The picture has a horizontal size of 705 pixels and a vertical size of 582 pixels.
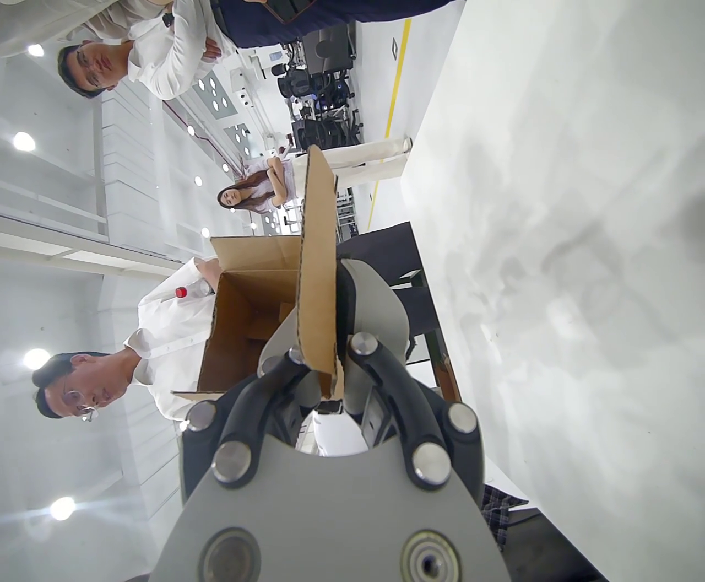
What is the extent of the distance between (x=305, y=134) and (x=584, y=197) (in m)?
3.918

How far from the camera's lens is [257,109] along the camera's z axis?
5.614m

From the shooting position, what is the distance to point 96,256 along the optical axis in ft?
11.555

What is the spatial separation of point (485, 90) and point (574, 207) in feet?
0.502

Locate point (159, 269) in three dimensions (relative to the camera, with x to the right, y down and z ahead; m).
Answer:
(-3.017, -0.150, 4.229)

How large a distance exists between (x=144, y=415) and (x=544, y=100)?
5.140 meters

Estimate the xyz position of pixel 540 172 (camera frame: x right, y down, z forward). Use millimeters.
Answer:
(171, -92, 214)

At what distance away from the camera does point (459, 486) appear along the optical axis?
0.053 metres

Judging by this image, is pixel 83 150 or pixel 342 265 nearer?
pixel 342 265

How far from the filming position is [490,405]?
419mm

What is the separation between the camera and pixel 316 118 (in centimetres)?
378.6

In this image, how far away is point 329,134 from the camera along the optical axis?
3485mm

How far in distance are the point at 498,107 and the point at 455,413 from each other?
0.292m

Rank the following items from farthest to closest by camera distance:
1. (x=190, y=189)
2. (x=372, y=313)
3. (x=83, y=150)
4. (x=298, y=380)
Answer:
(x=190, y=189), (x=83, y=150), (x=372, y=313), (x=298, y=380)

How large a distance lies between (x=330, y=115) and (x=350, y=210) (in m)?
1.807

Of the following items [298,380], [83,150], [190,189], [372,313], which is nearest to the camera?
[298,380]

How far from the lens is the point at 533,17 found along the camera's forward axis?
174mm

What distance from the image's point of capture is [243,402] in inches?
2.72

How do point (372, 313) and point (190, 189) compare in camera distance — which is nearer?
point (372, 313)

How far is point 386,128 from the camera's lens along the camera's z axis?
2.602 metres

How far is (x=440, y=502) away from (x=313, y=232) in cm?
8.7

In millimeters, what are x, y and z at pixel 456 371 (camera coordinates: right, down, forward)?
(239, 194, 541)

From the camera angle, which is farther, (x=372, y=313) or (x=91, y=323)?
(x=91, y=323)
